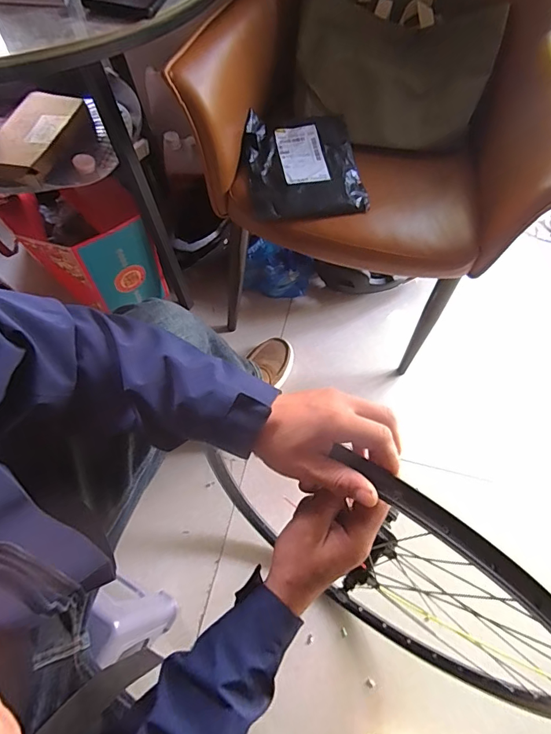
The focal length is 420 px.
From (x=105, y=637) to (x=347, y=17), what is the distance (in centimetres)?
98.4

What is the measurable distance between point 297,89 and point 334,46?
0.092 metres

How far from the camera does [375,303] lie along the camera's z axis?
113.1 centimetres

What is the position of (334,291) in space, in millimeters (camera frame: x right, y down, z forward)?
(167, -216, 1144)

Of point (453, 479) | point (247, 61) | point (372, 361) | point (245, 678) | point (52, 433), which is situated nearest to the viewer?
point (245, 678)

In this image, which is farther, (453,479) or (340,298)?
(340,298)

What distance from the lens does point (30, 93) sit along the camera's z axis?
74.0 centimetres

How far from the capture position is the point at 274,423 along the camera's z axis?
1.277 ft

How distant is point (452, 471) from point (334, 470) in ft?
2.261

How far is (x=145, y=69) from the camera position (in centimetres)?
97.2

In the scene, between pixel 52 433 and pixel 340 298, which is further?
pixel 340 298

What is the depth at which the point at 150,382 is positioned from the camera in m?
0.395

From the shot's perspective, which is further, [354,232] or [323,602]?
[323,602]

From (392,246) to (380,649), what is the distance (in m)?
0.710

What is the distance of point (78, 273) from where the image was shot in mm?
871

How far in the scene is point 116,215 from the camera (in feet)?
3.001

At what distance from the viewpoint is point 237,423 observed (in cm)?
39.2

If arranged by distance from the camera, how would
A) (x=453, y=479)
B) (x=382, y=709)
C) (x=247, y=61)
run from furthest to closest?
(x=453, y=479), (x=382, y=709), (x=247, y=61)

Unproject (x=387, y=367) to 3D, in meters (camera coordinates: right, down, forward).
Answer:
(0.285, -0.007, 1.057)

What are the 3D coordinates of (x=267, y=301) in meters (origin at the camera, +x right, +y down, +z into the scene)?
(-0.016, -0.184, 1.112)

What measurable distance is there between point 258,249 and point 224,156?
413mm

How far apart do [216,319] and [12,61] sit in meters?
0.709

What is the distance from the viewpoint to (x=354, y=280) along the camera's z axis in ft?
3.275
